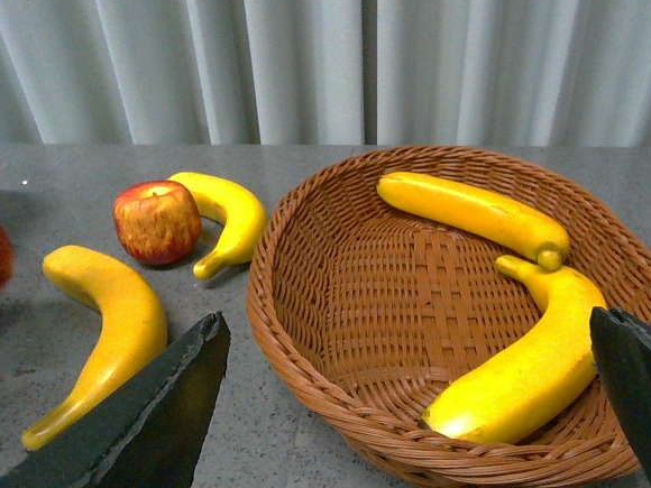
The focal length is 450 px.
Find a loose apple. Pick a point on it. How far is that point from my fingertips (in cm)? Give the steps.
Where the fingertips would meet: at (394, 324), depth: about 10.0 cm
Loose apple: at (157, 221), depth: about 36.6 cm
Ahead = object depth - fingertip depth = 36.6 - 10.0 = 26.6 cm
Right of the fingertips: about -17.4 cm
Down from the fingertips: about -2.5 cm
Total distance = sqrt(ahead^2 + right^2 + down^2) = sqrt(26.6^2 + (-17.4)^2 + (-2.5)^2) = 31.9 cm
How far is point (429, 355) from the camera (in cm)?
28.6
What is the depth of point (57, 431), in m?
0.219
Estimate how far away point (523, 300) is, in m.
0.330
